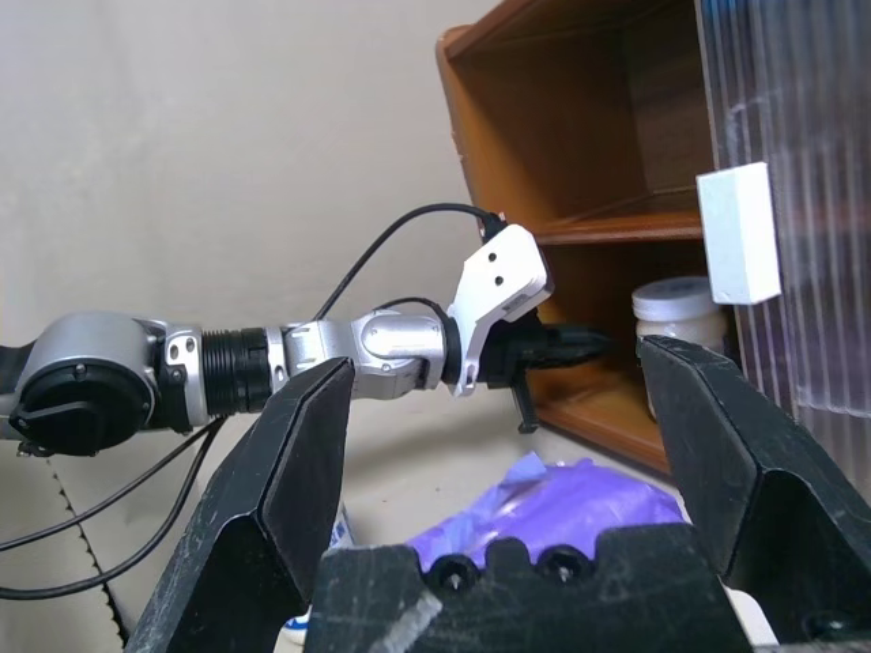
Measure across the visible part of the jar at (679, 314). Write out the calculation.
Actual span ≈ 5.6 cm
Edge pixels: (636, 314), (724, 314)
Span in pixels = 724 − 636 = 88 px
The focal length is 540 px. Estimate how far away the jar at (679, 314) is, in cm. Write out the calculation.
Distance = focal length × actual span ÷ span in pixels = 540 × 5.6 ÷ 88 = 34.4 cm
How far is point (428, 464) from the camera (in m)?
0.44
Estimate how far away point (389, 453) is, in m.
0.48
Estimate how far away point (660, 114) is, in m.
0.47
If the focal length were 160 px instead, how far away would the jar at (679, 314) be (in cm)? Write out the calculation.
Distance = focal length × actual span ÷ span in pixels = 160 × 5.6 ÷ 88 = 10.2 cm
